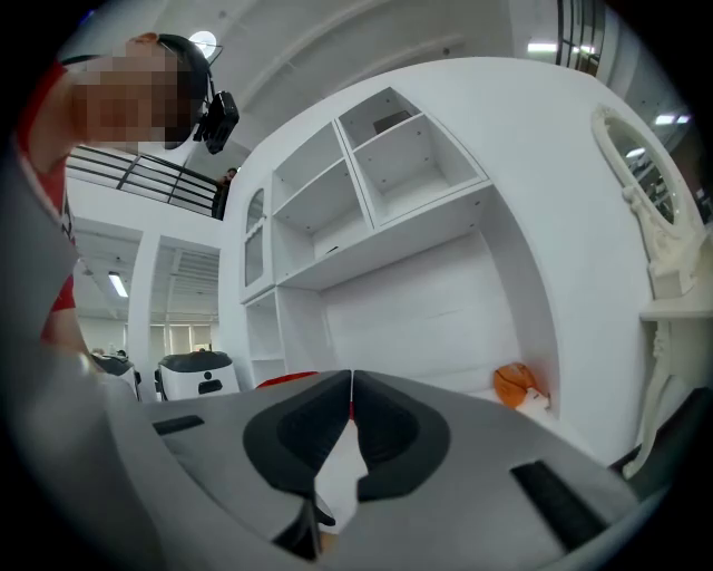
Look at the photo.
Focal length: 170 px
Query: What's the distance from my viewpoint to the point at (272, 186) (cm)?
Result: 66.6
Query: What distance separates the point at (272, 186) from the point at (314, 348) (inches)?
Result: 28.9
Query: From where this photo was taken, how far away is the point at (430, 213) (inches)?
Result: 13.0
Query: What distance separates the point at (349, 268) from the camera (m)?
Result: 0.554
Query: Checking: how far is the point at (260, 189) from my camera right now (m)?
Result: 0.729
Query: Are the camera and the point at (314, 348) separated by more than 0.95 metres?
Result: no
